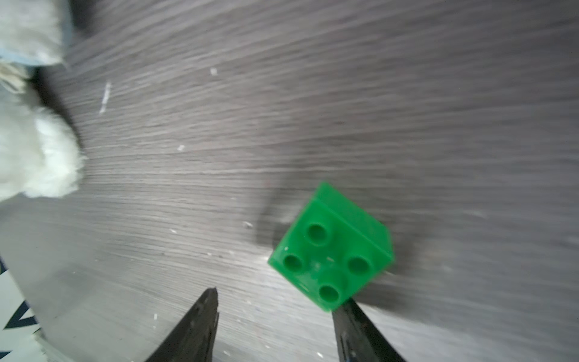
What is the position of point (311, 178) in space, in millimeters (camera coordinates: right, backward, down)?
(14, -88, -2)

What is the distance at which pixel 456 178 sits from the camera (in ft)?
0.223

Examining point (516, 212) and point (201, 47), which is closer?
point (516, 212)

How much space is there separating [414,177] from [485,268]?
0.130ft

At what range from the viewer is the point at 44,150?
0.131 m

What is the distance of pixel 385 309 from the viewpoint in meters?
0.093

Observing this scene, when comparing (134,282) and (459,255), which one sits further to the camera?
(134,282)

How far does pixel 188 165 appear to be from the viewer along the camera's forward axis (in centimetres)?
11.4

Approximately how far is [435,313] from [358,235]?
5.5 centimetres

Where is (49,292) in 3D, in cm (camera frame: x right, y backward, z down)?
(-34.9, -30.7, 15.6)

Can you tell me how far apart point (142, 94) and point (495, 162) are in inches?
6.13

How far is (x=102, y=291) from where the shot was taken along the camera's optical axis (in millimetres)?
220

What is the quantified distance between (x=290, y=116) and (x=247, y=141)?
24mm

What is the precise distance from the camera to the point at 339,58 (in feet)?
0.233

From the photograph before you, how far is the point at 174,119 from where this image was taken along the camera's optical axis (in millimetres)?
108

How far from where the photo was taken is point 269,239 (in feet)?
0.352

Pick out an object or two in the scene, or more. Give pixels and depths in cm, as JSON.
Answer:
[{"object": "single green brick", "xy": [332, 251], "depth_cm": 7.2}]

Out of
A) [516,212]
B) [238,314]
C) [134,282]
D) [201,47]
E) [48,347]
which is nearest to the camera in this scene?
[516,212]
